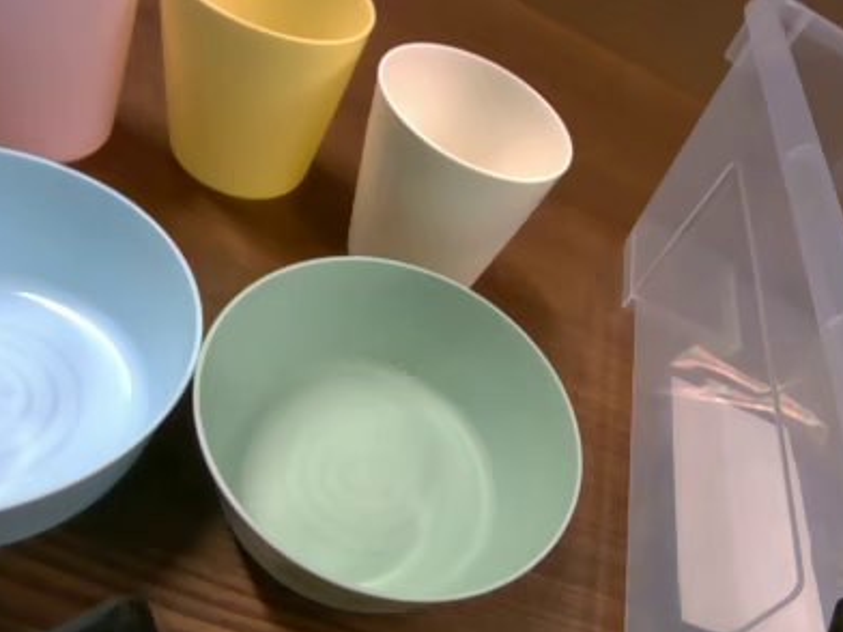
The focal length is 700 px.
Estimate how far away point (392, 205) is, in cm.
25.3
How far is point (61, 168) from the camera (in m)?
0.205
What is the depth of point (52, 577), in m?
0.185
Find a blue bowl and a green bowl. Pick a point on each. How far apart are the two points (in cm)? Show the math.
Blue bowl: at (3, 302), depth ≈ 21.8 cm
Green bowl: at (390, 428), depth ≈ 25.3 cm
Difference in the image plane ≈ 12.4 cm
Depth difference = 25.3 − 21.8 = 3.5 cm
Total distance = √(difference in the image plane² + depth difference²) = √(12.4² + 3.5²) = 12.9 cm
